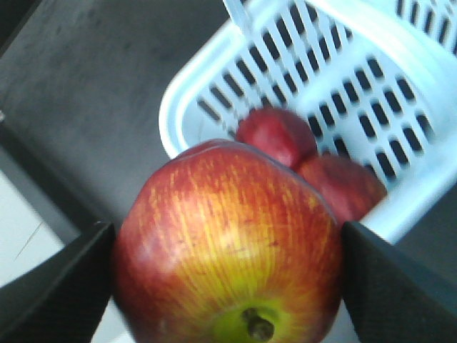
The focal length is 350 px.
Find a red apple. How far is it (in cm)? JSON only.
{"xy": [228, 246], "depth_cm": 9.2}
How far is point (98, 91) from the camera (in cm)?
54.7
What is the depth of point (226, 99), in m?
0.332
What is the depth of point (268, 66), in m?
0.326
